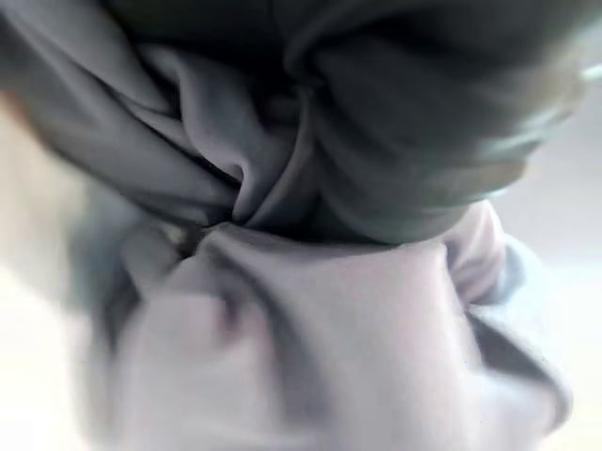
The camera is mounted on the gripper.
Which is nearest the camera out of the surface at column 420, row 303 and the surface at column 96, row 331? The surface at column 420, row 303
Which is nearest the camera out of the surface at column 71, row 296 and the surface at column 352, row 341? The surface at column 352, row 341
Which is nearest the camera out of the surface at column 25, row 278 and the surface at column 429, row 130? The surface at column 429, row 130
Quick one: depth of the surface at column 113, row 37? Approx. 8.4cm
